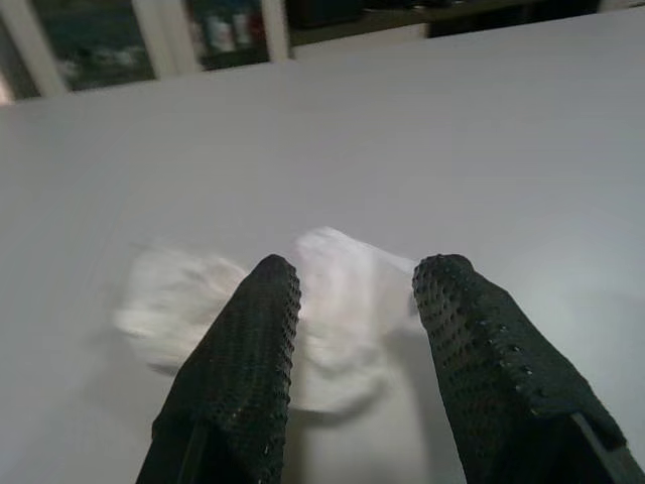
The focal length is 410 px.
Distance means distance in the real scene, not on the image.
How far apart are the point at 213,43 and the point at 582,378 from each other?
1088mm

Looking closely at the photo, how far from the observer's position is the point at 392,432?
10.6cm

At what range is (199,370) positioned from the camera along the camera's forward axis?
0.064 meters

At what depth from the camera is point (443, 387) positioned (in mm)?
86

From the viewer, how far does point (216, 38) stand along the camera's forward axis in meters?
0.978

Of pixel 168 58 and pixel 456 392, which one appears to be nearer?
pixel 456 392

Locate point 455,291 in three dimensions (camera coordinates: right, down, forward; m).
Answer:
(0.025, 0.010, 0.081)

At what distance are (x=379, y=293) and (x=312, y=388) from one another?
3.5cm

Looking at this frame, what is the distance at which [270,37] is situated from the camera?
99.3cm

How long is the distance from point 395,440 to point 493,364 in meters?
0.053

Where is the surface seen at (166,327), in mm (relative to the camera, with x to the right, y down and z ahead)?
(-49, 26, 127)

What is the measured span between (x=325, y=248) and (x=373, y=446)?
6.4 centimetres

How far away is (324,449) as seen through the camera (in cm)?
10.3

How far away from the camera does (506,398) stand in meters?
0.060

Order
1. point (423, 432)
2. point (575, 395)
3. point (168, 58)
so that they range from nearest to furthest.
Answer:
point (575, 395) < point (423, 432) < point (168, 58)

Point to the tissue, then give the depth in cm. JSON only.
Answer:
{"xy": [333, 314], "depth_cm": 12.2}

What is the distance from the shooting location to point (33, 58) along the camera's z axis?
86.8cm

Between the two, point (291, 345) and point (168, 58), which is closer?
point (291, 345)
